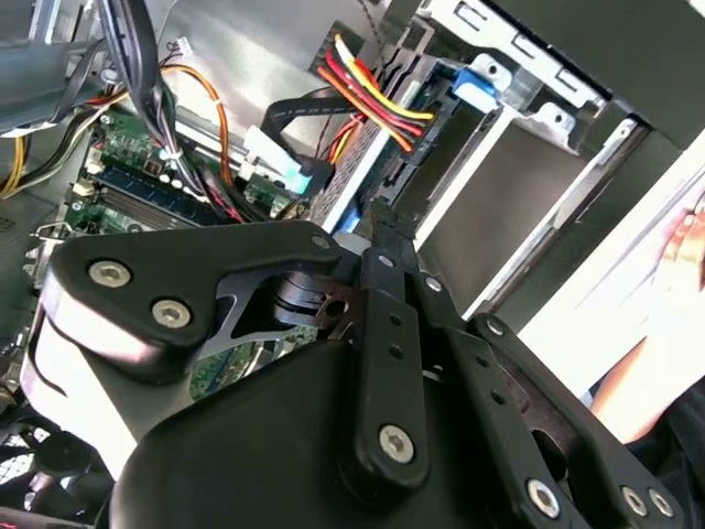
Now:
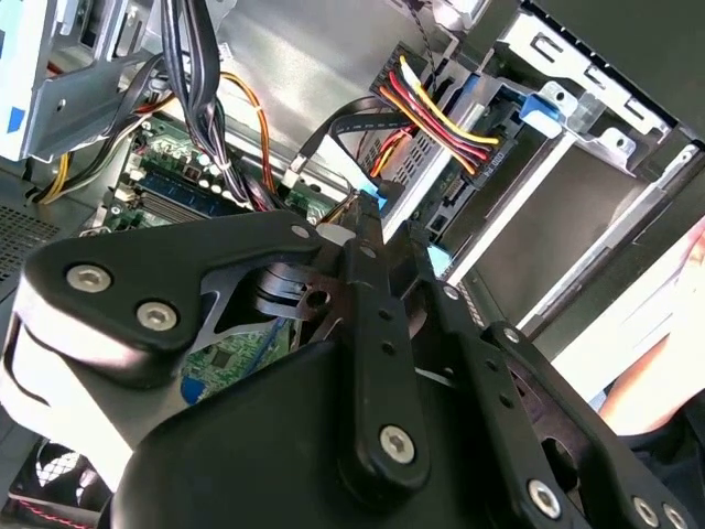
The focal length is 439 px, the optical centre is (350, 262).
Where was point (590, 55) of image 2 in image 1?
[515, 23]
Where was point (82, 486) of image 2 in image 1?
[33, 490]
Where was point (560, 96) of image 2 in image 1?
[492, 69]
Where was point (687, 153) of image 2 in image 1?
[626, 128]
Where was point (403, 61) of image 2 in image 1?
[338, 39]
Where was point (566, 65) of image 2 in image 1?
[492, 34]
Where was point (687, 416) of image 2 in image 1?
[670, 423]
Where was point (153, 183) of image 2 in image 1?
[111, 177]
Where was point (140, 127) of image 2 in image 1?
[98, 120]
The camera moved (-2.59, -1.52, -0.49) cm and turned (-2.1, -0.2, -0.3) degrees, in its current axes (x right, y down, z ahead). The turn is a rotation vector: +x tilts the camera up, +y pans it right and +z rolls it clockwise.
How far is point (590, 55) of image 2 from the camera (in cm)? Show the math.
Same point in image 1: (515, 23)
Lens distortion: small
Without the rotation = (515, 23) rotated by (2.1, 0.2, 0.3) degrees = (522, 2)
Parallax in x = 522 - 590 = -68 px
Pixels from centre = 522 - 350 = 172 px
Depth = (focal length * move right - pixels from centre * move ahead) / parallax = (439 * (-2.59) - 172 * (-0.49)) / (-68) = (-1137.01 - (-84.28)) / (-68) = -1052.73 / (-68) = 15.5 cm
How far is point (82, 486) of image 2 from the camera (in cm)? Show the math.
Same point in image 1: (33, 490)
Lens distortion: small
Without the rotation = (33, 490) rotated by (2.1, 0.2, 0.3) degrees = (40, 468)
Parallax in x = 40 - 82 = -42 px
Pixels from centre = 40 - 350 = -310 px
Depth = (focal length * move right - pixels from centre * move ahead) / parallax = (439 * (-2.59) - (-310) * (-0.49)) / (-42) = (-1137.01 - 151.9) / (-42) = -1288.91 / (-42) = 30.7 cm
